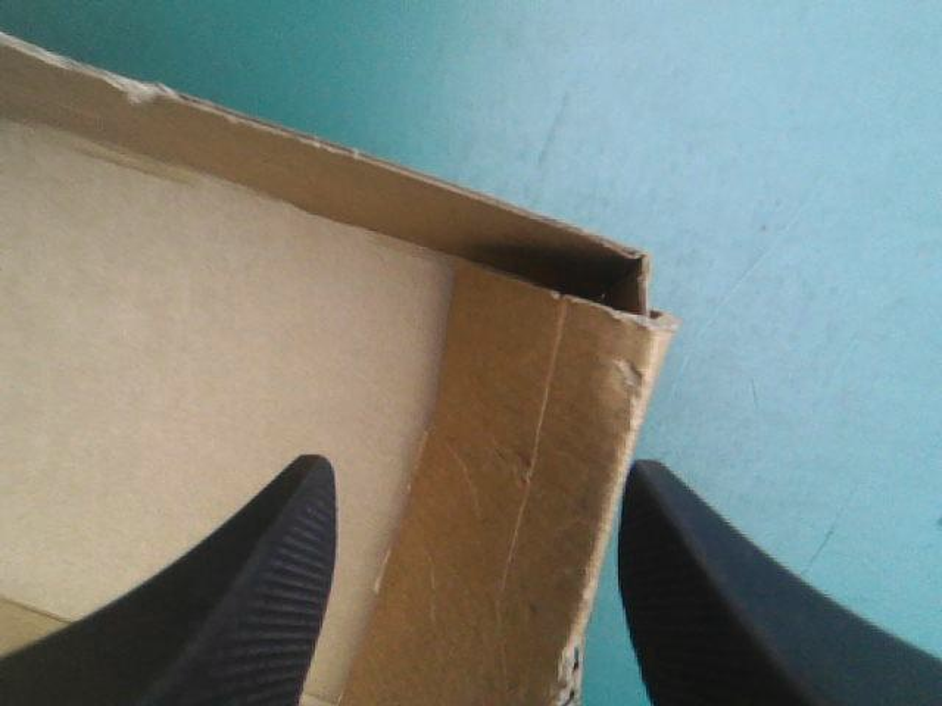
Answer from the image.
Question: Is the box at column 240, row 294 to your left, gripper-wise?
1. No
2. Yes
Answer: 2.

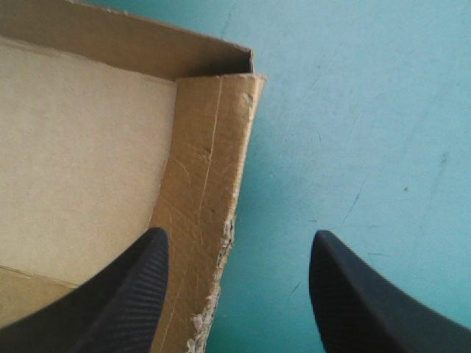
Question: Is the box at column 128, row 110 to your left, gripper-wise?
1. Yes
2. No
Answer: 1.

